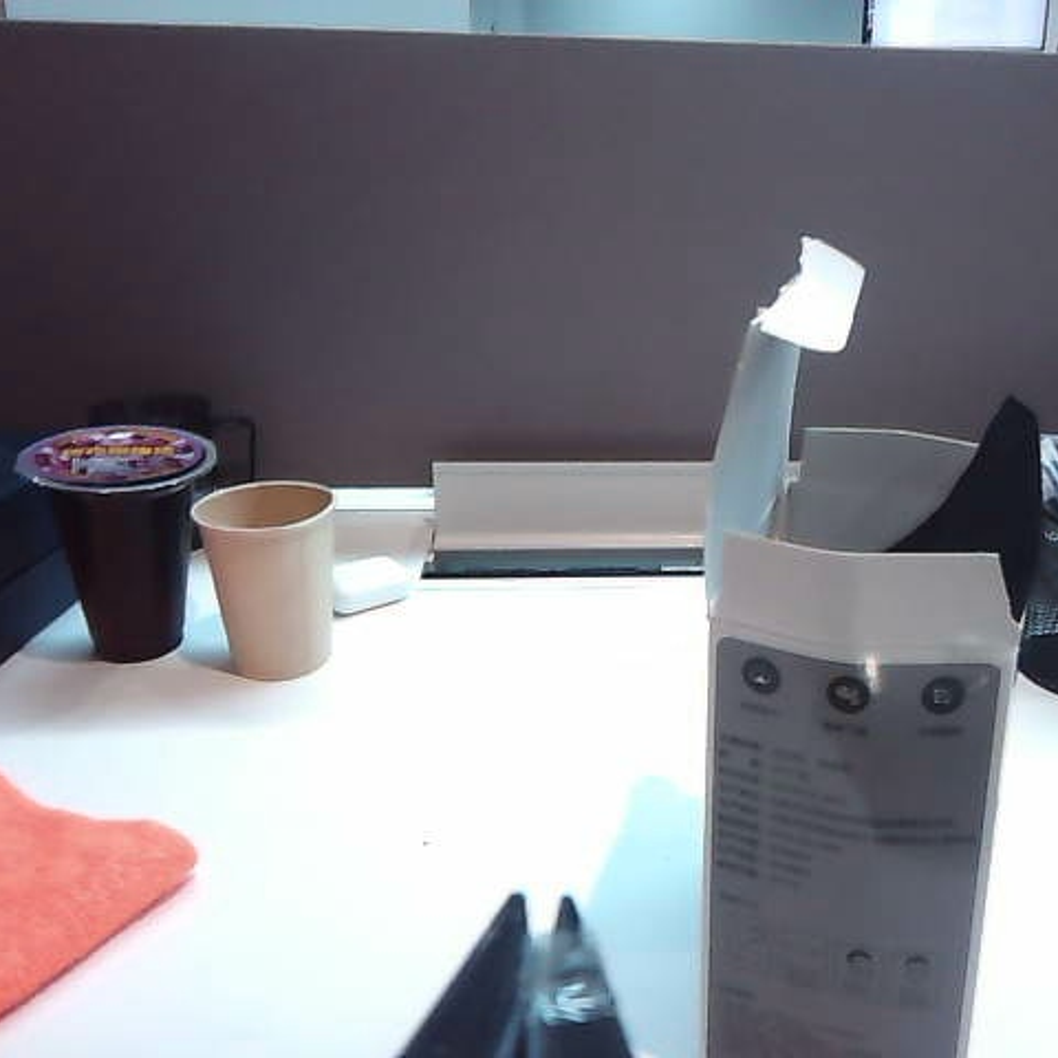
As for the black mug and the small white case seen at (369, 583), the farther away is the black mug.
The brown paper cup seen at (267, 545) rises 3.6 inches from the tabletop.
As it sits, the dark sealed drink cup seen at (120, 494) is 4.7 inches tall.
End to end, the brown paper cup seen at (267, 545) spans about 4.4 inches.
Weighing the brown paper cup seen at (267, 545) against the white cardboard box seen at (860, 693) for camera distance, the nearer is the white cardboard box.
